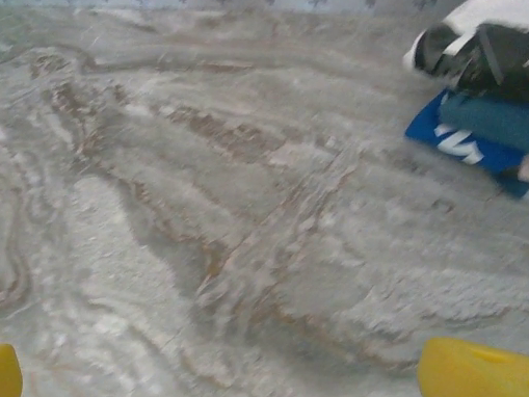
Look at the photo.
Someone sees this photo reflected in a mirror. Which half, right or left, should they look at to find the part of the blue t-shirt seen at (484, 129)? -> left
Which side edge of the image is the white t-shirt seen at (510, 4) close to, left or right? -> right
